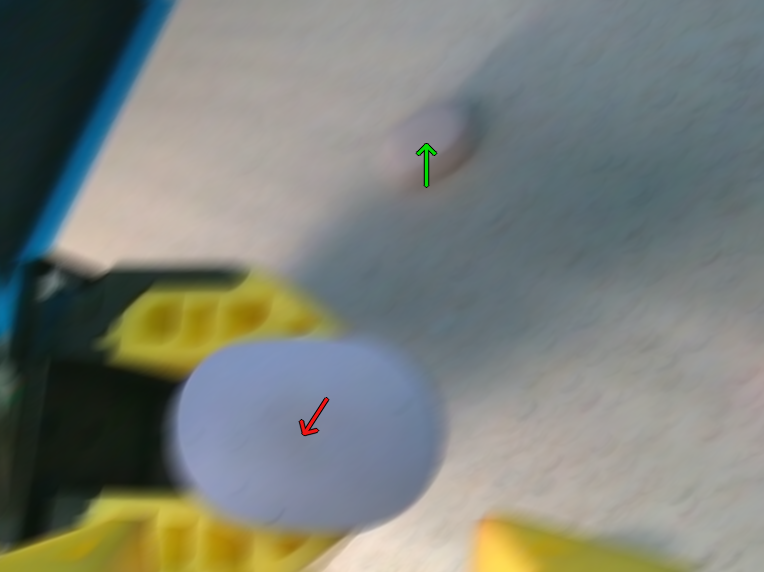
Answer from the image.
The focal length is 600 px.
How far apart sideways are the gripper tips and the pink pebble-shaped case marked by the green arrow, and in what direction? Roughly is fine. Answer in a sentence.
The arm's lateral step to align the jaws with the pink pebble-shaped case marked by the green arrow is 7 cm right.
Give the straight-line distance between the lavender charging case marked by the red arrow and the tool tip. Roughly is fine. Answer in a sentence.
Right now, the lavender charging case marked by the red arrow is 3 cm from the gripper tips.
